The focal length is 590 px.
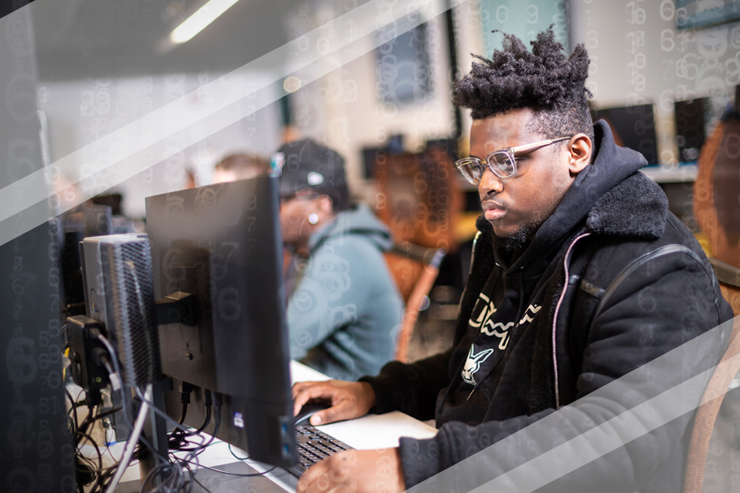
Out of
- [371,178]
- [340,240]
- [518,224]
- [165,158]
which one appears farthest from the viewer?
[165,158]

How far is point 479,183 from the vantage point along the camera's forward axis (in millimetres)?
1235

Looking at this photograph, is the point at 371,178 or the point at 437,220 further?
the point at 371,178

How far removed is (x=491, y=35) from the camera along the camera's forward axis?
3.87 metres

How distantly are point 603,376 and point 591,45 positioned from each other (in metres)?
2.51

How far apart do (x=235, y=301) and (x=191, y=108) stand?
673 cm

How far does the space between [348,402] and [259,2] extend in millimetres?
5094

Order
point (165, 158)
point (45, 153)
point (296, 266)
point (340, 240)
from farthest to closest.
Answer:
point (165, 158) > point (296, 266) > point (340, 240) > point (45, 153)

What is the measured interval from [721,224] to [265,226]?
2172mm

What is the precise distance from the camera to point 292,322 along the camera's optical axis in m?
1.91

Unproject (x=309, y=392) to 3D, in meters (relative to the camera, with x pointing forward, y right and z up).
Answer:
(1.31, -0.14, -0.33)

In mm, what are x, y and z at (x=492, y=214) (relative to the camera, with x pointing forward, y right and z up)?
(1228, 257, 68)

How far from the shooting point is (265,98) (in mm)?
7393

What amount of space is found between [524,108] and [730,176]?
5.06 ft

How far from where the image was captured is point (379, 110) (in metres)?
5.62

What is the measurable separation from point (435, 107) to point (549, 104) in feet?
12.3

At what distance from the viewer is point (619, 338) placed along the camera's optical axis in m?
0.92

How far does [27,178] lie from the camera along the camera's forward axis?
71 centimetres

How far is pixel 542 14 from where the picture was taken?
10.9 feet

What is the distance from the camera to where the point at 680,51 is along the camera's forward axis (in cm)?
273

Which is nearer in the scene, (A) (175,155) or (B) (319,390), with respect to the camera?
(B) (319,390)

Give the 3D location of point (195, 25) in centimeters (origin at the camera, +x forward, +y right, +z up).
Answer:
(601, -179, 227)

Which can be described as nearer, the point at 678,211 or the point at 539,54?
the point at 539,54
